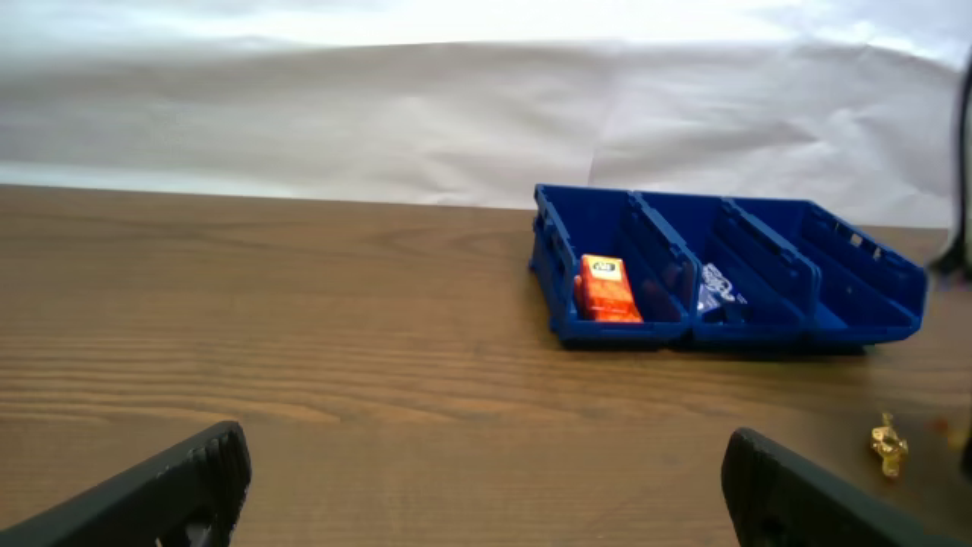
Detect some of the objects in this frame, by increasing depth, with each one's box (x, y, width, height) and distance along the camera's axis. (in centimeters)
orange box: [574, 255, 68, 67], 39.8 cm
blue plastic bin: [638, 193, 181, 150], 41.4 cm
blue plastic bin: [735, 199, 193, 146], 43.1 cm
blue and white packet: [697, 263, 52, 61], 43.1 cm
blue plastic bin: [530, 185, 167, 158], 50.1 cm

